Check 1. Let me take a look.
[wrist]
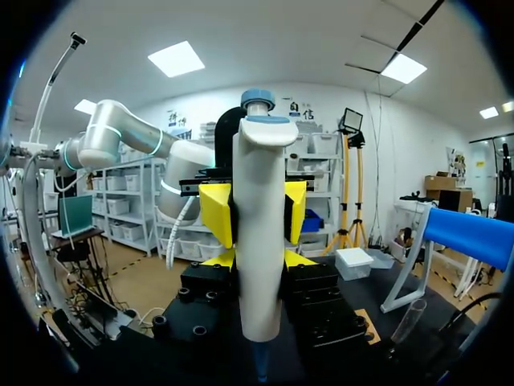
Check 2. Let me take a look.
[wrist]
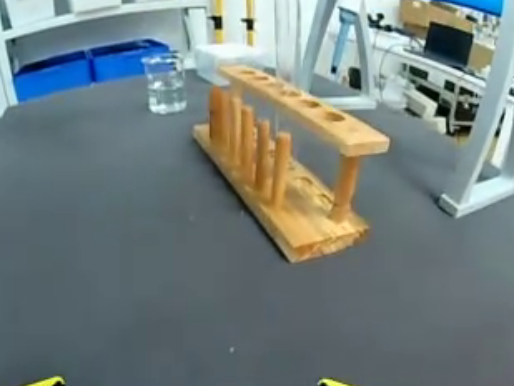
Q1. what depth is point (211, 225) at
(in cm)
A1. 27

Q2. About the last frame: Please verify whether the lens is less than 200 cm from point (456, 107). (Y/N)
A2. N

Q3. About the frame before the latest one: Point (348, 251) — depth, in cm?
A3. 53

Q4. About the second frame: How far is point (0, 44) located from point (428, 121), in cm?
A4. 309

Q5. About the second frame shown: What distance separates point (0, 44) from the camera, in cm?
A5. 134

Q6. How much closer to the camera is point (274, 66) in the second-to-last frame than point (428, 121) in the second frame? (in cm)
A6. 89

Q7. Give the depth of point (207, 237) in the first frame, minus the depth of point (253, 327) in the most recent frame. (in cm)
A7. 194

